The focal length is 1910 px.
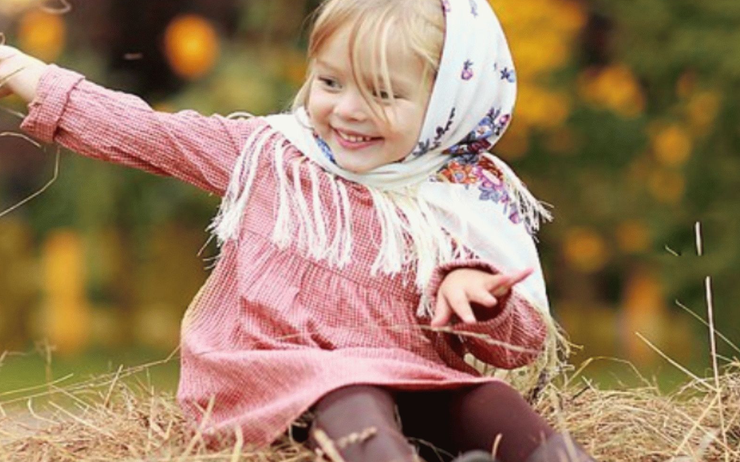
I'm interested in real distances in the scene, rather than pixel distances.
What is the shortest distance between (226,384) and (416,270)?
359mm

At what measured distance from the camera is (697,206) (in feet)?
20.9

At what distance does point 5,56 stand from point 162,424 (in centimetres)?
69

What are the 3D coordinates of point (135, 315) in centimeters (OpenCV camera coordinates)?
(-104, 38, 845)

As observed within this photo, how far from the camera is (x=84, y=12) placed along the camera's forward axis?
9.62m

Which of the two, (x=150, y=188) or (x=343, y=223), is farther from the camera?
(x=150, y=188)

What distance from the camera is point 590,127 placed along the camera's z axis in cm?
780

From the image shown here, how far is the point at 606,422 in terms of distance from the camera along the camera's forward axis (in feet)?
11.3

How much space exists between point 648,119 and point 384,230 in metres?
4.89

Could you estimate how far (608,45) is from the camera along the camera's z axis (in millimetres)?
8317

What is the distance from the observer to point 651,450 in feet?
10.7

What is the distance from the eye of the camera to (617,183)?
7.66 m

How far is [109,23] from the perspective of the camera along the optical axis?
9405mm

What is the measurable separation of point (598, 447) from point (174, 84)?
6.21 metres

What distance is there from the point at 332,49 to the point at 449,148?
276 mm

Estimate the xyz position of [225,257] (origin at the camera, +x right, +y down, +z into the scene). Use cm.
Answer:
(-25, 5, 323)

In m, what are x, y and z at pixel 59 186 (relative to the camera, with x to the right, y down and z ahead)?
(-1.40, -0.20, 8.54)

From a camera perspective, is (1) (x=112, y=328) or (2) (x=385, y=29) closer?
(2) (x=385, y=29)

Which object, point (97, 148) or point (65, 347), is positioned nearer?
point (97, 148)

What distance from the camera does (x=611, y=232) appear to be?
787cm

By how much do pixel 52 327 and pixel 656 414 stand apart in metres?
5.20
